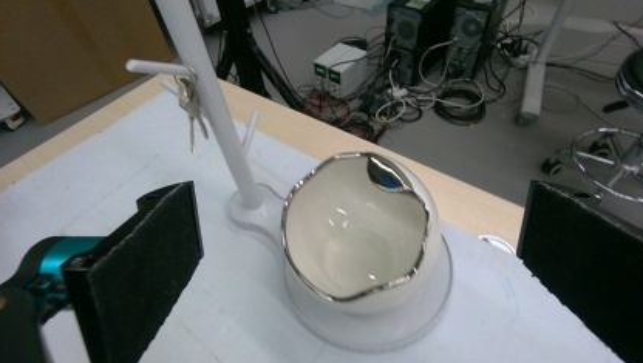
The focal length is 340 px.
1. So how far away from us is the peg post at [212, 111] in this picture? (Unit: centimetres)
28.2cm
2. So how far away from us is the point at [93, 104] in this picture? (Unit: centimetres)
173.5cm
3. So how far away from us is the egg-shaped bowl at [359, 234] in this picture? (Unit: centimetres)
34.4cm
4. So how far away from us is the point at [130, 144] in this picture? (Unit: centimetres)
49.9cm
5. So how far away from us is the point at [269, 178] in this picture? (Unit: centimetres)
42.9cm
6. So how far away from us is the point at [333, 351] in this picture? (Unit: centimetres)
29.4cm
